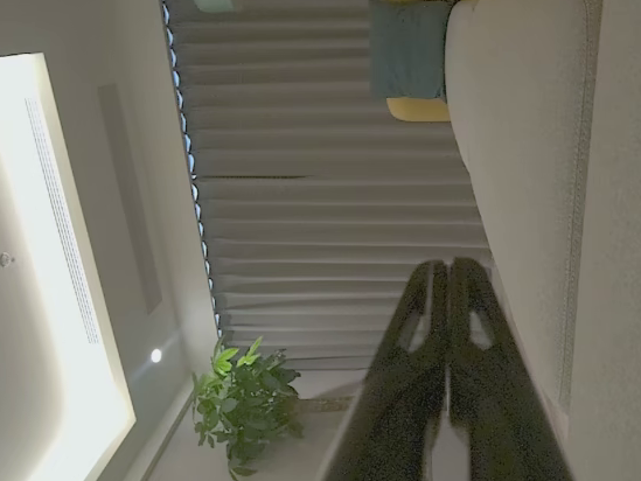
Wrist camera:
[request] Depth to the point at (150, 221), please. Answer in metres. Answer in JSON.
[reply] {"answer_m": 4.250}
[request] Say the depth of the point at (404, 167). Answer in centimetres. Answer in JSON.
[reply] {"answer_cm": 386.8}
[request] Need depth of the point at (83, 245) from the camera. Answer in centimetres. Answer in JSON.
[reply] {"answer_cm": 352.1}
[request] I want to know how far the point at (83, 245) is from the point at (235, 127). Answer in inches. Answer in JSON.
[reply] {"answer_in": 46.0}
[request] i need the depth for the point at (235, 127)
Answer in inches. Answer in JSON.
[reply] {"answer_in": 157.2}
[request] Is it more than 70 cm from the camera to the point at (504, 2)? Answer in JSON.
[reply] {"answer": true}
